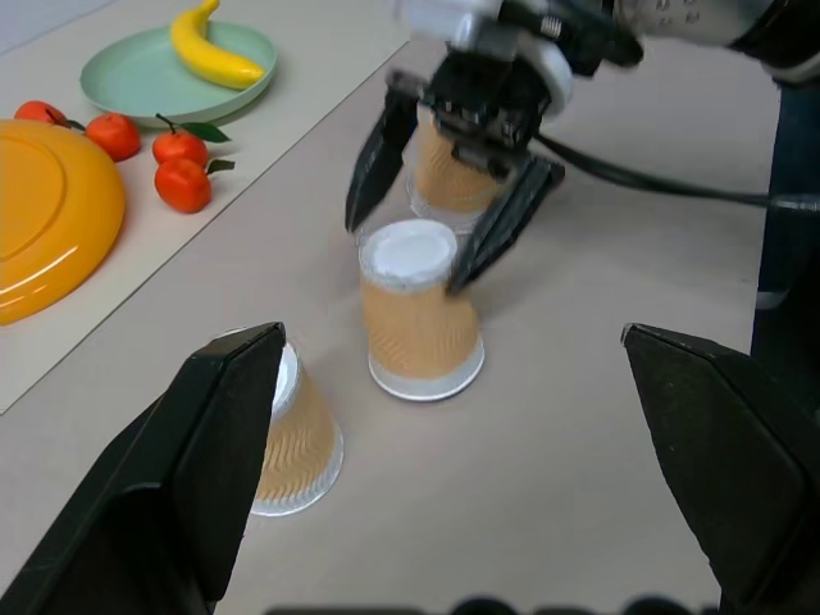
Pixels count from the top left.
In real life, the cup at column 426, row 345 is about 0.10 metres long.
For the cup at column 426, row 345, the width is 0.06 metres.
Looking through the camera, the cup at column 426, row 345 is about 0.27 metres away.
